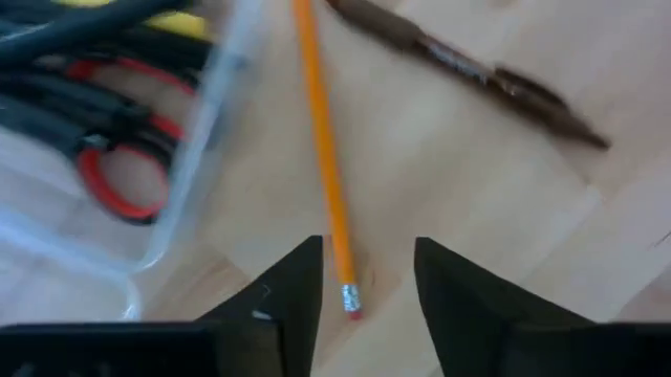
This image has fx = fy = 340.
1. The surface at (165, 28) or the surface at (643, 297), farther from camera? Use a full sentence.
Checking the surface at (165, 28) against the surface at (643, 297), the farther from the camera turns out to be the surface at (643, 297).
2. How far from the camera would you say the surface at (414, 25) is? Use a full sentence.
In this image, the depth of the surface at (414, 25) is roughly 148 mm.
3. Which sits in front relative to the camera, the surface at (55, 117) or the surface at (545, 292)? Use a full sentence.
Of the surface at (55, 117) and the surface at (545, 292), nearest the camera position is the surface at (55, 117).
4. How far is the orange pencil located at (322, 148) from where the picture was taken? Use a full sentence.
The picture puts the orange pencil located at (322, 148) at a depth of 158 mm.
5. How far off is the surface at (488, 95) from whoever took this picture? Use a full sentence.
Seen from the camera, the surface at (488, 95) lies at a depth of 155 mm.
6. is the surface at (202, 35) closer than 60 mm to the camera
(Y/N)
N
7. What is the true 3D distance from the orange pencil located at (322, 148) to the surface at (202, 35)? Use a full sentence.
The distance separating the orange pencil located at (322, 148) and the surface at (202, 35) is roughly 72 mm.
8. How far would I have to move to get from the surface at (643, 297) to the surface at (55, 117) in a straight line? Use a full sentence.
The straight-line distance between the surface at (643, 297) and the surface at (55, 117) is 286 mm.
